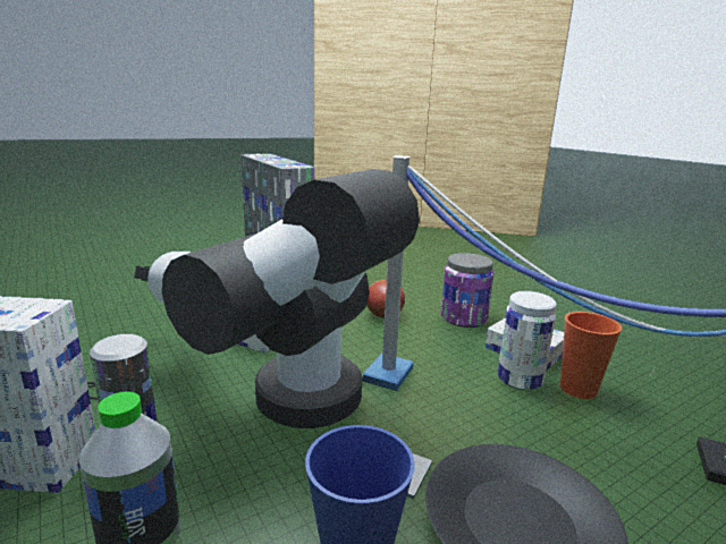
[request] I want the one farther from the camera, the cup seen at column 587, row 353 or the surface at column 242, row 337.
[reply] the cup seen at column 587, row 353
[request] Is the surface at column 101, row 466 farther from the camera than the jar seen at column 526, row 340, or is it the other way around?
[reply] the jar seen at column 526, row 340
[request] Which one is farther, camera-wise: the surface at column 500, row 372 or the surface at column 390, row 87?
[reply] the surface at column 390, row 87
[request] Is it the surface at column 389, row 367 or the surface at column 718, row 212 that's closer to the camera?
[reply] the surface at column 389, row 367
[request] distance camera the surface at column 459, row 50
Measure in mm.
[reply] approximately 1379 mm
